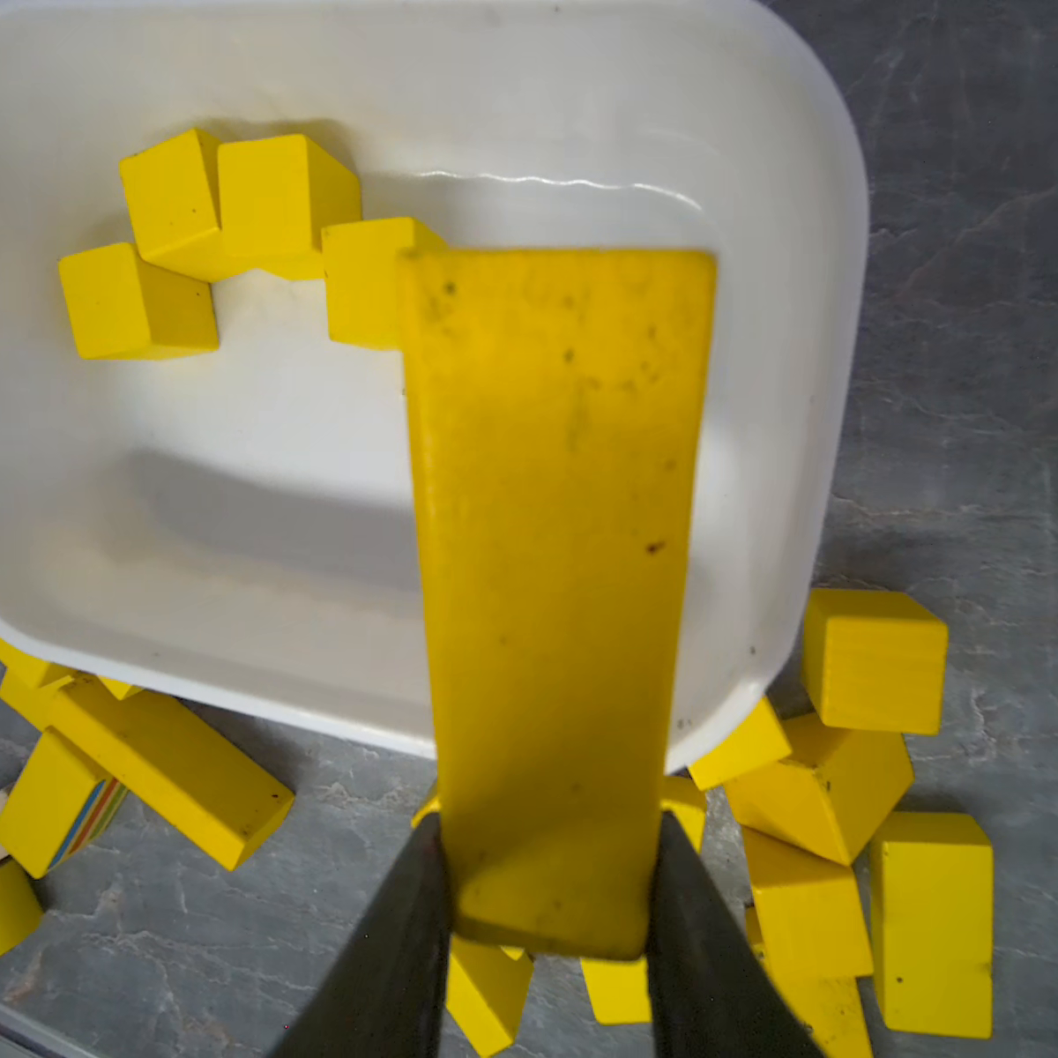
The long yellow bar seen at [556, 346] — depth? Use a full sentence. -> The long yellow bar seen at [556, 346] sits 5.6 cm from the camera.
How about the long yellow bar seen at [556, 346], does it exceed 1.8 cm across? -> yes
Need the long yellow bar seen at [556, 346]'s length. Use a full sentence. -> Lengthwise, the long yellow bar seen at [556, 346] comes in at around 8.3 cm.
